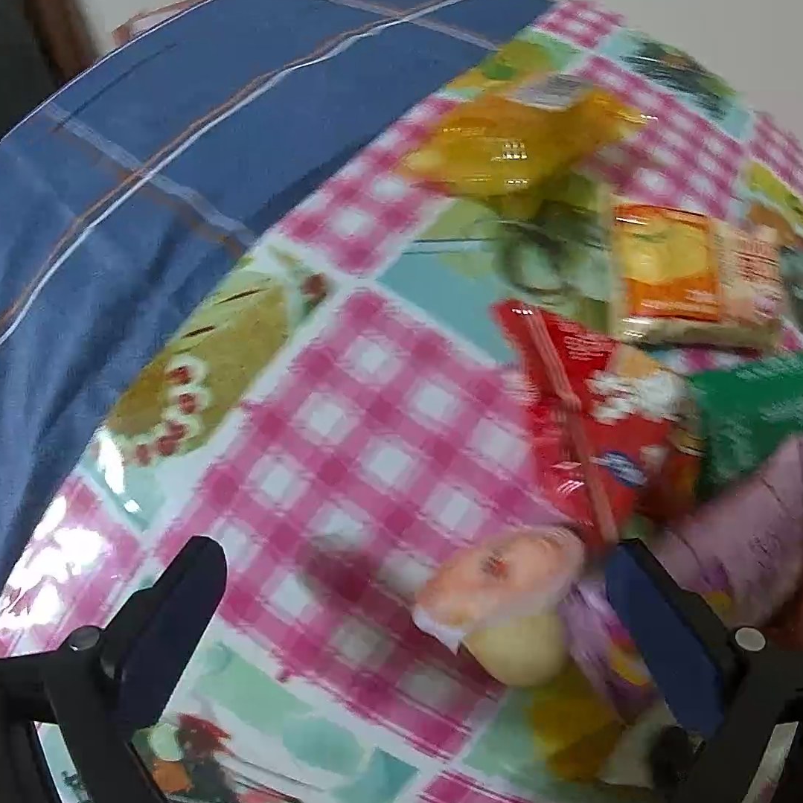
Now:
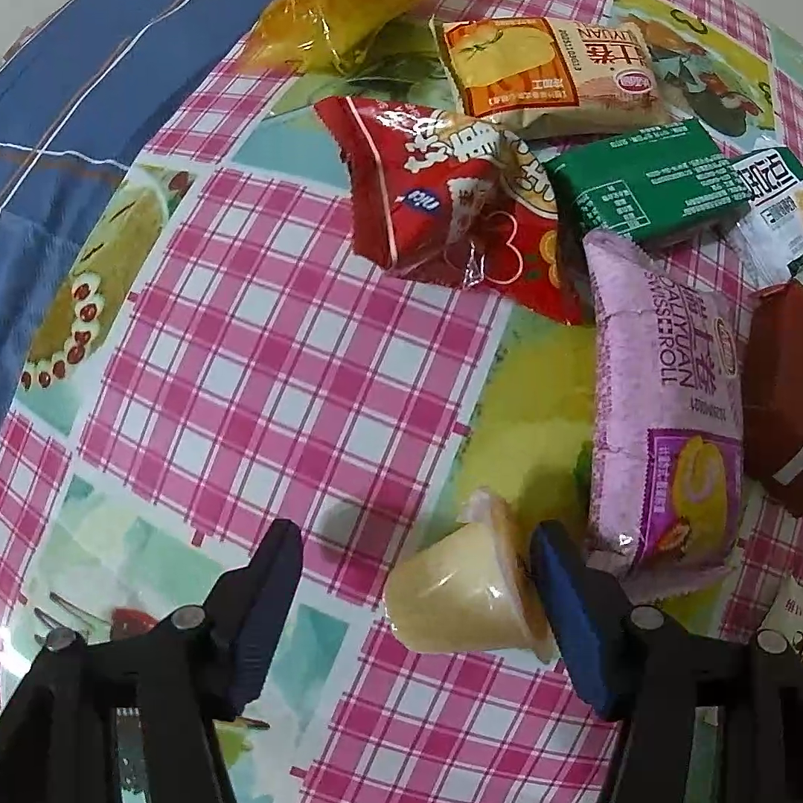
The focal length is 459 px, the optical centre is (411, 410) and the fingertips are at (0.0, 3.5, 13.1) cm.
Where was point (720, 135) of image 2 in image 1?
out of view
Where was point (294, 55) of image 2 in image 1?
[458, 179]
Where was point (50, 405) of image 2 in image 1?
[127, 490]
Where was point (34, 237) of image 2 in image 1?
[129, 282]
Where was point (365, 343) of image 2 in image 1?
[495, 533]
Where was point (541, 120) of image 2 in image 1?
[685, 332]
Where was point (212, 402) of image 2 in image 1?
[322, 551]
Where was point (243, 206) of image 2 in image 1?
[384, 342]
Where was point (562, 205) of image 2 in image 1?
[701, 441]
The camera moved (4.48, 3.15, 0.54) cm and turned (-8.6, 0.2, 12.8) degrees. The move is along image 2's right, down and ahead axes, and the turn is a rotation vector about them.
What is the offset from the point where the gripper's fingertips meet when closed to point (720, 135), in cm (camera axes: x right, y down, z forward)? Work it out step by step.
Match in image 1: out of view, so can't triangulate
Estimated depth ≈ 16.0 cm
Right of the camera ≈ 15.6 cm
Down from the camera ≈ -13.9 cm
Offset = (right, down, depth) - fingertips = (15.6, -13.9, 16.0) - (0.0, 3.5, 13.1) = (15.6, -17.4, 2.9) cm
Between the fingers? no
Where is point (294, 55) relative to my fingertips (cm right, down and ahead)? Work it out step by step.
Match in image 1: (458, 179)
Lens distortion: too large to triangulate
Estimated depth ≈ 14.3 cm
Right of the camera ≈ -4.9 cm
Down from the camera ≈ -14.8 cm
Offset = (right, down, depth) - fingertips = (-4.9, -14.8, 14.3) - (0.0, 3.5, 13.1) = (-4.9, -18.3, 1.2) cm
Between the fingers? no
